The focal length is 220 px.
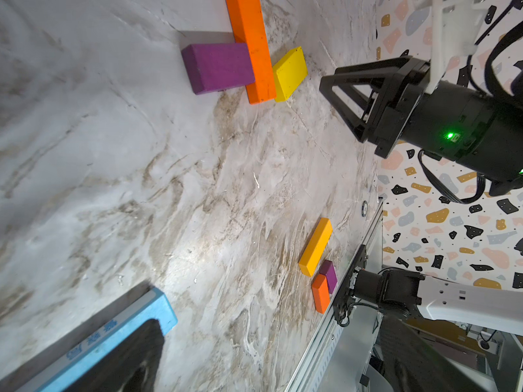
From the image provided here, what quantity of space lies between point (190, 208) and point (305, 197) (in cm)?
18.6

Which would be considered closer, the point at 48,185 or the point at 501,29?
the point at 48,185

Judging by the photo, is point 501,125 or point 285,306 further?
point 285,306

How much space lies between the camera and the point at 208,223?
19.6cm

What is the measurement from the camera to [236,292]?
0.757ft

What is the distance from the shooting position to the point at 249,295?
0.246m

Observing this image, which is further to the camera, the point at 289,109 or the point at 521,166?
the point at 289,109

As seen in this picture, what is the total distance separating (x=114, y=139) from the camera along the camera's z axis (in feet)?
0.459

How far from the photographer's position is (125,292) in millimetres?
151

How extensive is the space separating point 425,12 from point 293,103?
466 mm

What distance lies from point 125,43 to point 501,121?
27.9 cm

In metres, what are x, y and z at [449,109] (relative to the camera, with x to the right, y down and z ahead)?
(0.163, -0.071, 0.186)

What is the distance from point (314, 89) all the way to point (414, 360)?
315 millimetres

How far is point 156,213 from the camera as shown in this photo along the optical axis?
16.2 centimetres

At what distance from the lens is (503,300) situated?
12.82 inches

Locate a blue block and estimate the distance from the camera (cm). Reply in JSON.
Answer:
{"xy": [111, 336], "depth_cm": 13.4}

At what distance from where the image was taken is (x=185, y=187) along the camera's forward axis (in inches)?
6.96

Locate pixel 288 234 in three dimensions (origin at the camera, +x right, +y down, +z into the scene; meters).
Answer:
(0.038, 0.050, 0.296)
